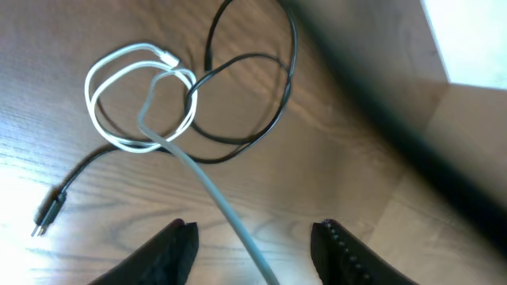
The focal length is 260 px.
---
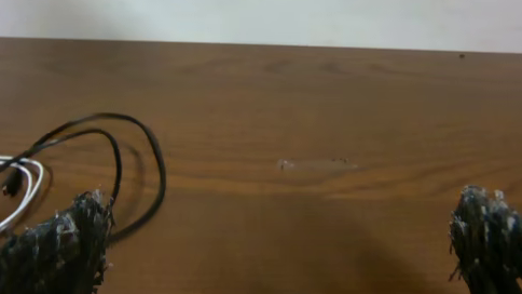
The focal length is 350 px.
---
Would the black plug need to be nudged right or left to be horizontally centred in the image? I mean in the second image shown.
Right
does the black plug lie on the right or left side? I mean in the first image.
Left
